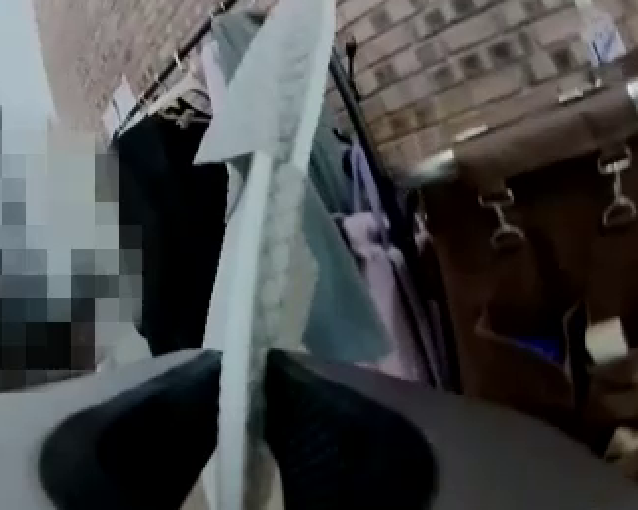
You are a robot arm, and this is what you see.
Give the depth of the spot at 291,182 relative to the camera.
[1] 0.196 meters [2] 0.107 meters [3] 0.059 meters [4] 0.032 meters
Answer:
[2]
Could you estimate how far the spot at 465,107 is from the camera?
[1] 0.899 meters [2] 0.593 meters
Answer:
[2]
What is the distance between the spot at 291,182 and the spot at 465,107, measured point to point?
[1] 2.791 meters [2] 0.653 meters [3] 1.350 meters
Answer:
[2]
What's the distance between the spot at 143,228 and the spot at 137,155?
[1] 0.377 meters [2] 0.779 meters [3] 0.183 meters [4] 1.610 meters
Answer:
[3]
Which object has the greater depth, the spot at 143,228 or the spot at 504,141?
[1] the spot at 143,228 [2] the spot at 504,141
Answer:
[1]
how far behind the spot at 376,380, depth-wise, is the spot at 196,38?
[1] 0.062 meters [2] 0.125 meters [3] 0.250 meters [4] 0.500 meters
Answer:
[4]
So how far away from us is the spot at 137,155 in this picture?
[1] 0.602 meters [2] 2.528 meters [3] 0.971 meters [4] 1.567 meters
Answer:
[1]
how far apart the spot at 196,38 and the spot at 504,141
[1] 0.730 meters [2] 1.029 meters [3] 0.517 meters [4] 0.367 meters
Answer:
[1]
